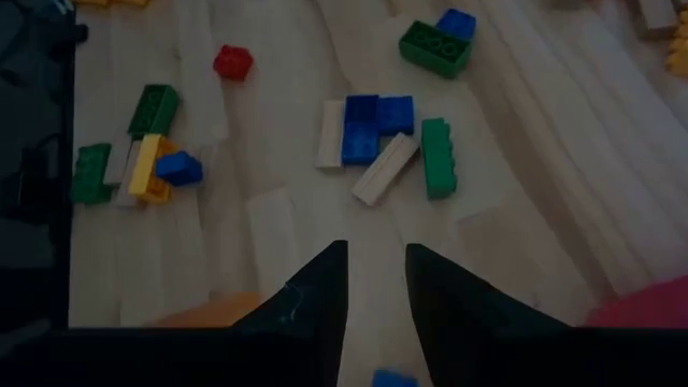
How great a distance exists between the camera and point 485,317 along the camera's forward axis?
62 millimetres

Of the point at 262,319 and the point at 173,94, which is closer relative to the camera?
the point at 262,319

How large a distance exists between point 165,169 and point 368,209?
0.661 feet

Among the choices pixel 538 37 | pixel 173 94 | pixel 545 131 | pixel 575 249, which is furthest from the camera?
pixel 173 94

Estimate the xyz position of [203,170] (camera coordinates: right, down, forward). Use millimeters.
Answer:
(-151, -26, 369)

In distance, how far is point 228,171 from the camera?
14.29 inches

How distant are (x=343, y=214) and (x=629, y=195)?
0.239 m

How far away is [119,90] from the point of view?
1.419 ft

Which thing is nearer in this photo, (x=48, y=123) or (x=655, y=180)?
(x=655, y=180)

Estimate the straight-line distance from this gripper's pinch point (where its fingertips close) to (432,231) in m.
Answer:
0.206

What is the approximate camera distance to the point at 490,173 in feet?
1.023

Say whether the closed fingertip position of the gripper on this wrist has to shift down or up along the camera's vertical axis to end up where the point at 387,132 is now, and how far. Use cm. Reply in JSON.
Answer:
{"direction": "up", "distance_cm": 7.7}

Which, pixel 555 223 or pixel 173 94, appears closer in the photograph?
pixel 555 223

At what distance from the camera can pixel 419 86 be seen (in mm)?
355

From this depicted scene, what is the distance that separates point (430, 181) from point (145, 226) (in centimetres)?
28.9

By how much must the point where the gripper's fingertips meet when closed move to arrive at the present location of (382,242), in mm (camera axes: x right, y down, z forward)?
(20, 23, 200)

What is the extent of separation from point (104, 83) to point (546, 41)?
517 millimetres

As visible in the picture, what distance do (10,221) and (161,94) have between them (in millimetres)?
217

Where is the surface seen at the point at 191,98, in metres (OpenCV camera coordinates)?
(-0.181, -0.112, 0.406)

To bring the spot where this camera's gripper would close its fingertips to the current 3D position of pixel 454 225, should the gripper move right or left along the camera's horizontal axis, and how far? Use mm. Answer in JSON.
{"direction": "right", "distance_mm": 82}

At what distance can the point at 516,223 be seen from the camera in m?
0.294

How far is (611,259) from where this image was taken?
0.889 ft

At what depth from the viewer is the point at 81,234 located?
370 millimetres

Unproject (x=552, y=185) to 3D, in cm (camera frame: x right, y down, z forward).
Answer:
(17.6, -0.8, 29.8)

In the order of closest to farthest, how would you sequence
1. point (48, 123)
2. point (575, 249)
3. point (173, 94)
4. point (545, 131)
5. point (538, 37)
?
point (575, 249), point (545, 131), point (538, 37), point (173, 94), point (48, 123)

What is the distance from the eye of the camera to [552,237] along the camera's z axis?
28.5cm

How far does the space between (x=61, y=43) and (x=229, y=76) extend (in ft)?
0.907
